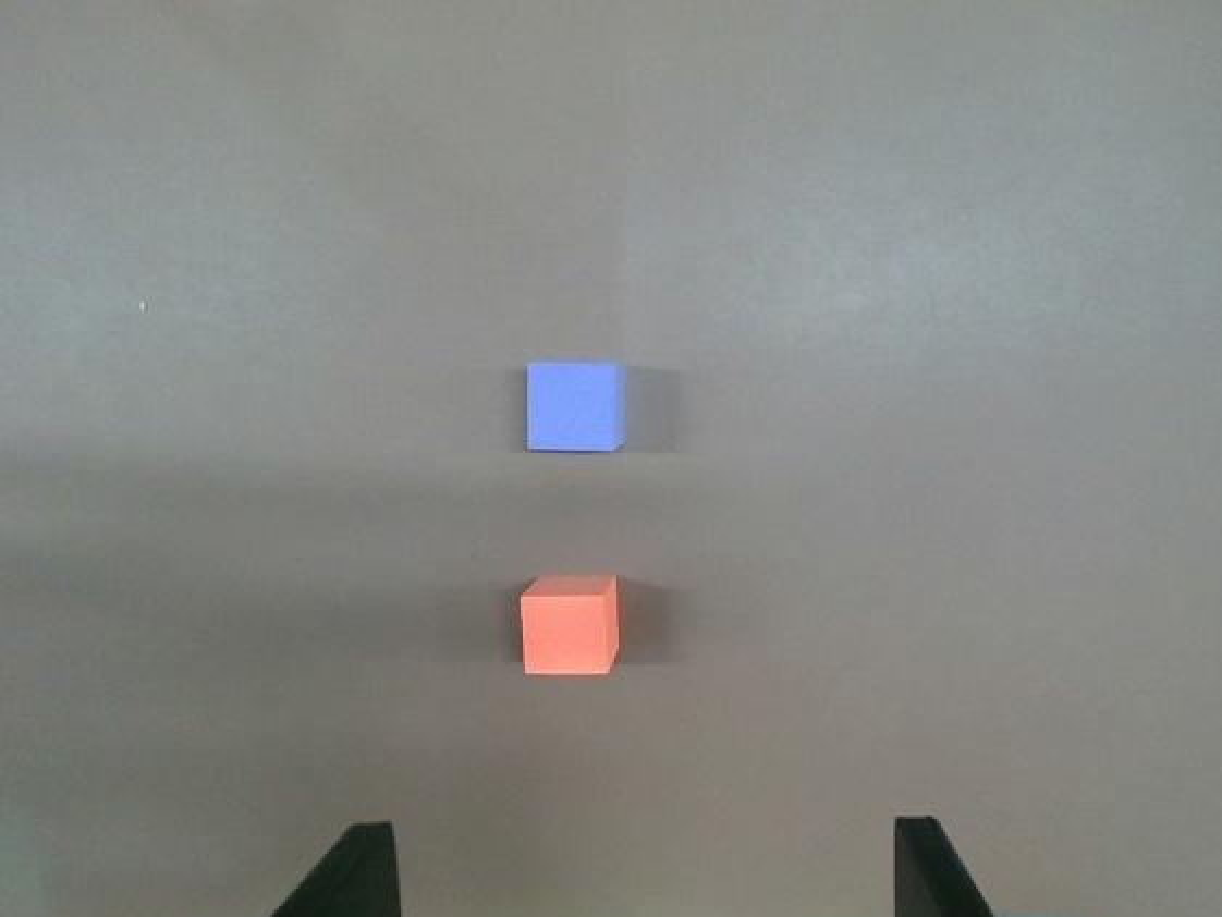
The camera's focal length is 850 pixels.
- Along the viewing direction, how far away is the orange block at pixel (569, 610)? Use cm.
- Roughly 61.0 cm.
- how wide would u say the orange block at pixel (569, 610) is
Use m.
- Roughly 0.069 m.
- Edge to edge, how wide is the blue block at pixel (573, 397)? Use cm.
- Roughly 6.6 cm.
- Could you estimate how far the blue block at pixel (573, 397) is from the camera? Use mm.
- Roughly 581 mm.
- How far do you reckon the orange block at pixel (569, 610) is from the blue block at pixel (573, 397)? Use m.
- Roughly 0.153 m.
